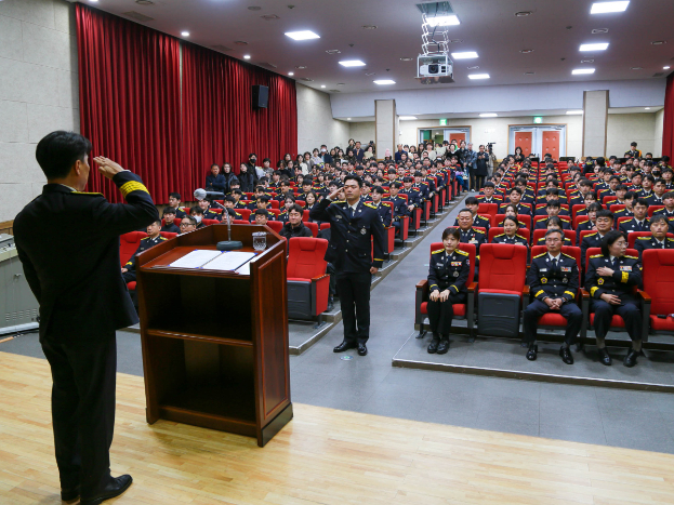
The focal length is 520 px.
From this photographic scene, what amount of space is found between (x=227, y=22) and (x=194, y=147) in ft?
8.63

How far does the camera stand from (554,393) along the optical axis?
3.36m

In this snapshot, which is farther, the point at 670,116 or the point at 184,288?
the point at 670,116

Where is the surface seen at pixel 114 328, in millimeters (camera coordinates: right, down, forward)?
(-840, 286, 1965)

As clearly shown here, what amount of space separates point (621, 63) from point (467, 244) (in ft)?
34.5

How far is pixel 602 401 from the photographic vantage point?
3.22 m

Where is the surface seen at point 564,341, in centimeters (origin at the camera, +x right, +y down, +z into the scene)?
(175, 68, 393)

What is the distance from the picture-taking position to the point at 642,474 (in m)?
2.17

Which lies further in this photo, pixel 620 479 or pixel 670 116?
pixel 670 116

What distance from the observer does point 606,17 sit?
825cm

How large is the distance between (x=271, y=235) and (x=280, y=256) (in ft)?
0.54

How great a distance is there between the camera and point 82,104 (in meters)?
7.51

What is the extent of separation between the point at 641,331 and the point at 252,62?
10.5m

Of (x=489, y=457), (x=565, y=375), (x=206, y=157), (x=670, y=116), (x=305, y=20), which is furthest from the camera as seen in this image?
(x=670, y=116)

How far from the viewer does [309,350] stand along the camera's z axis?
4.26 metres

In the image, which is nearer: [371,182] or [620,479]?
[620,479]

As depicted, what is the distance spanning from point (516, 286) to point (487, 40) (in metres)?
7.28

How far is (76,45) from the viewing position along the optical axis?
7.47 m

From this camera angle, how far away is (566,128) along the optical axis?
57.7 ft

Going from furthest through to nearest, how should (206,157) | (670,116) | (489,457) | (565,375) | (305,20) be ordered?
(670,116) > (206,157) > (305,20) > (565,375) > (489,457)

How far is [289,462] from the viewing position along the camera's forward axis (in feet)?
7.48

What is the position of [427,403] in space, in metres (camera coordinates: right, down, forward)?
(0.57, 0.95, 3.23)

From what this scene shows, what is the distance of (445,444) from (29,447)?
1971mm
